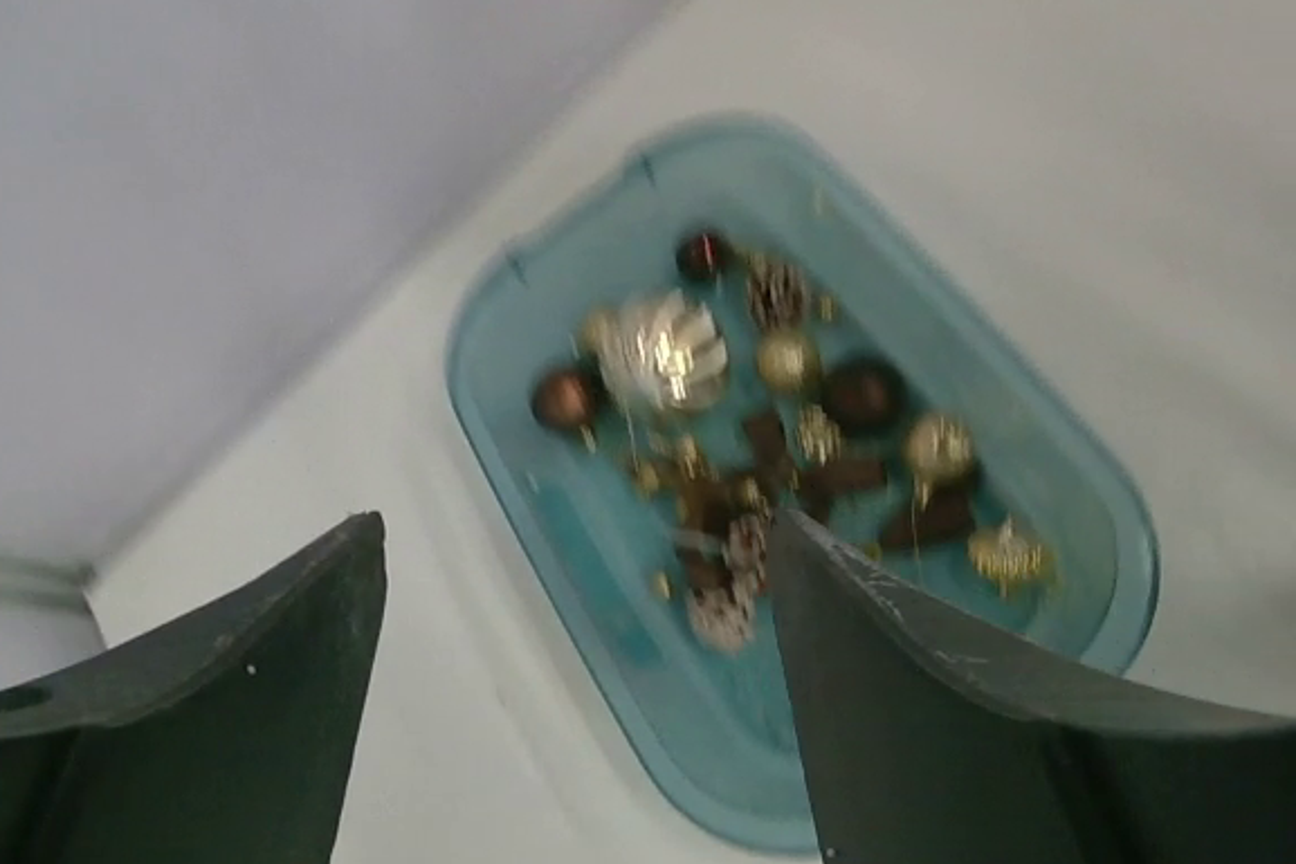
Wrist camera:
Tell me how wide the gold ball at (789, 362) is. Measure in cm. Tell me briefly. Edge to edge, the gold ball at (789, 362) spans 3.5cm.
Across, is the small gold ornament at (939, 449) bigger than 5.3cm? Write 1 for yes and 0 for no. 0
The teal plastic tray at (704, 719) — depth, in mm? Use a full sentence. The distance between the lens and the teal plastic tray at (704, 719) is 476mm.
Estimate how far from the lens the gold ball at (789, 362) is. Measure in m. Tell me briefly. The gold ball at (789, 362) is at a depth of 0.498m.
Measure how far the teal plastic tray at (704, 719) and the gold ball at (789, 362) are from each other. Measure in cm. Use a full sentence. The real-world distance between the teal plastic tray at (704, 719) and the gold ball at (789, 362) is approximately 20.3cm.
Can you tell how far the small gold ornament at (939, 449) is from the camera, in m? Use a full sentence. Relative to the camera, the small gold ornament at (939, 449) sits at a depth of 0.453m.
